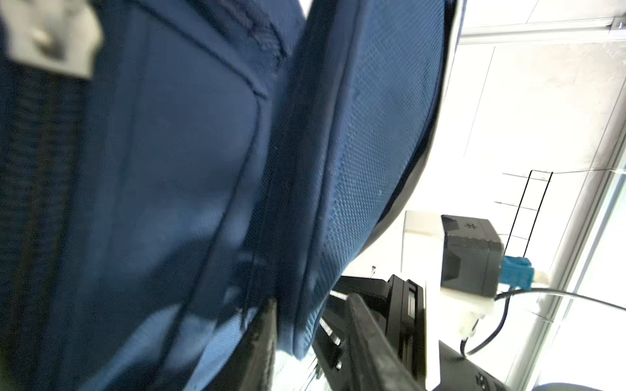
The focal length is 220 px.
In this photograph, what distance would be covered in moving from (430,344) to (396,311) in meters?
0.025

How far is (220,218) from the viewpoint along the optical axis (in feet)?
0.288

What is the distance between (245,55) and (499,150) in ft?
2.558

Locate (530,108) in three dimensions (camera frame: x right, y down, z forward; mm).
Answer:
(575, -198, 575)

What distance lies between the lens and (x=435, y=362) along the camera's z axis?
11.1cm

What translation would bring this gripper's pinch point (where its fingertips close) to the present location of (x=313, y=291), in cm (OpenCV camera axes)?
(0.1, -1.0, -0.1)

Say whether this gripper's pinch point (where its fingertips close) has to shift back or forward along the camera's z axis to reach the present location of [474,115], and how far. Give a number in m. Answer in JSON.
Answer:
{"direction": "forward", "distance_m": 0.543}

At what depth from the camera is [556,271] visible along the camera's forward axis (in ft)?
1.911

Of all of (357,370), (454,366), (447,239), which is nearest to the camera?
(357,370)

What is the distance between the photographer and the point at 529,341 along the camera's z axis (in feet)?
2.006

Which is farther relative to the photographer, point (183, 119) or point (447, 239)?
point (447, 239)

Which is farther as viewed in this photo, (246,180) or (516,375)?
(516,375)

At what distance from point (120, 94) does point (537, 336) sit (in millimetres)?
949

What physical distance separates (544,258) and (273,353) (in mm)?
830

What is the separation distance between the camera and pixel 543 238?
1.931 ft

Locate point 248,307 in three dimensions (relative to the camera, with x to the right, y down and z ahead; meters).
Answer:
(-0.031, 0.055, 0.107)

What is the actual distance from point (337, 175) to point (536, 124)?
76.9 centimetres

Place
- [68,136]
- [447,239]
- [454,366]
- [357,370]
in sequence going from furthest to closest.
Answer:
[454,366] > [447,239] > [357,370] > [68,136]

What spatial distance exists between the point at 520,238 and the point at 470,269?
726mm

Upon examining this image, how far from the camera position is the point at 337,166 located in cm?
8.8

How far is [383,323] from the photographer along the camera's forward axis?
0.445 feet

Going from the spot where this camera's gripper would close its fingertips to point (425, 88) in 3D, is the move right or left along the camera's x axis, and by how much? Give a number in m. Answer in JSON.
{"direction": "right", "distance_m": 0.068}

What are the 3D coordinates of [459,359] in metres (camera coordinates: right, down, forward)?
(0.087, 0.095, 0.129)

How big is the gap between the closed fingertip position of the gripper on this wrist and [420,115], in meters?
0.123

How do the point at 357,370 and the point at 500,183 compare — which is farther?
the point at 500,183

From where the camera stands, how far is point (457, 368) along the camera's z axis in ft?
0.414

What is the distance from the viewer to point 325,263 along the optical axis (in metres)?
0.095
